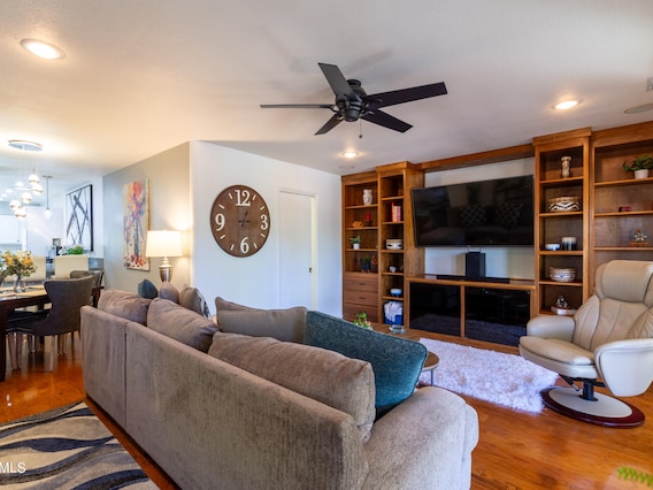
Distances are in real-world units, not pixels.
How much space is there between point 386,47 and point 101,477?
278 centimetres

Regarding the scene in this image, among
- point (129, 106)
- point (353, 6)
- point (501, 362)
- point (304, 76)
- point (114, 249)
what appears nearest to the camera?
point (353, 6)

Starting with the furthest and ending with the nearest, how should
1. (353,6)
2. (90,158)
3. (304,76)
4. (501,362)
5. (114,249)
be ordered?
(114,249)
(90,158)
(501,362)
(304,76)
(353,6)

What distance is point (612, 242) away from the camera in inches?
148

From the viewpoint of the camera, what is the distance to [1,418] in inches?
87.4

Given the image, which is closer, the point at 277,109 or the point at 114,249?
the point at 277,109

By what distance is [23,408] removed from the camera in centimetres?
235

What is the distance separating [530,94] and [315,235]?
3.23 metres

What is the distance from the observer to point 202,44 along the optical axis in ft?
6.07

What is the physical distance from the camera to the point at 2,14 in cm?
154

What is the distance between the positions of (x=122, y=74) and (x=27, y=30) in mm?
512

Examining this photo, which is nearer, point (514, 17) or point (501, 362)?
point (514, 17)

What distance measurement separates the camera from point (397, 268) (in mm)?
5184

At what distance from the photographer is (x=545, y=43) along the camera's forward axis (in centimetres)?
196

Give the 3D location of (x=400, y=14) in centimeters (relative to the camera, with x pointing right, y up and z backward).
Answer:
(36, 113, -167)

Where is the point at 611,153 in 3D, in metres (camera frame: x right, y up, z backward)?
(3.05, 0.98, -3.76)

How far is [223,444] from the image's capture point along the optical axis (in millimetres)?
1279

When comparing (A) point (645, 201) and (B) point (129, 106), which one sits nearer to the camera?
(B) point (129, 106)

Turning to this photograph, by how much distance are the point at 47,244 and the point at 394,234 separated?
25.9 feet

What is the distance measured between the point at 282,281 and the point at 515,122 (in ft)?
10.6

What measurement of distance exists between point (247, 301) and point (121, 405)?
6.94ft

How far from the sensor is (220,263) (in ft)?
12.6

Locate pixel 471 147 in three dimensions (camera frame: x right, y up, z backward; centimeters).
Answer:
(174, 116, -412)
